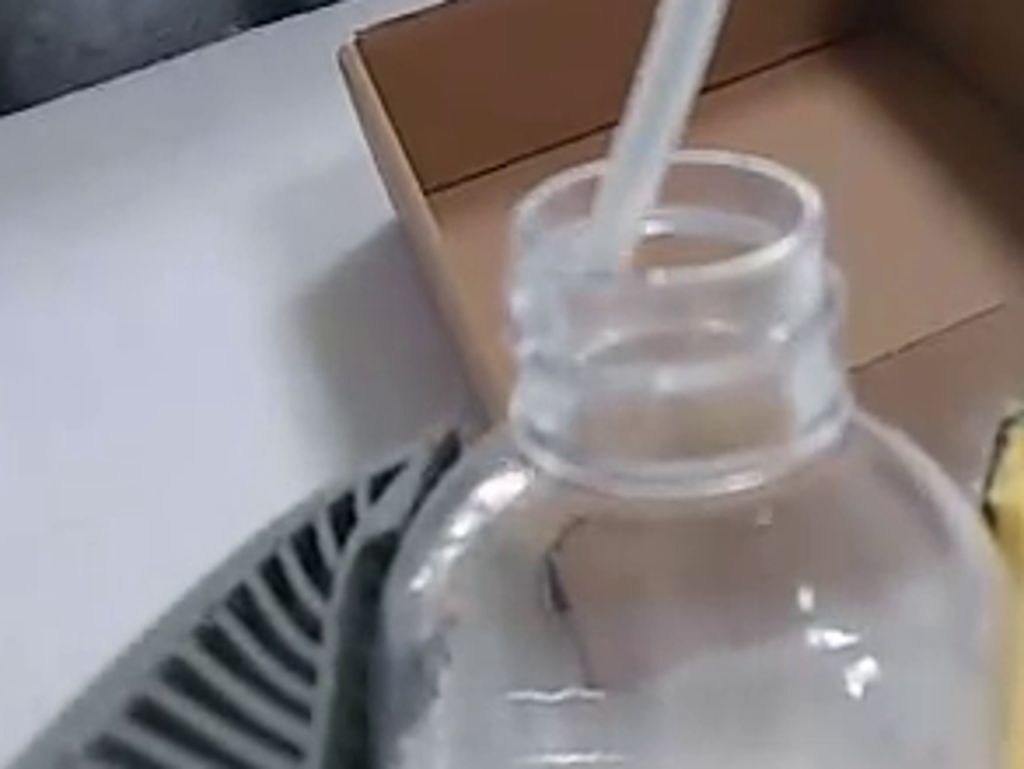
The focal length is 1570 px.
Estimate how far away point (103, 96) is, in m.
0.47
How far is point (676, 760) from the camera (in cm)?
9.7
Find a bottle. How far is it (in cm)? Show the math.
Pixel: (700, 609)
Endpoints: (389, 587), (1004, 587)
Apparent size = 1004 - 389 = 615 px
Real size ≈ 4.1 cm
Distance from the camera = focal length × real size / apparent size = 1570 × 4.1 / 615 = 10.5 cm
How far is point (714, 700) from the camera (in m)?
0.10
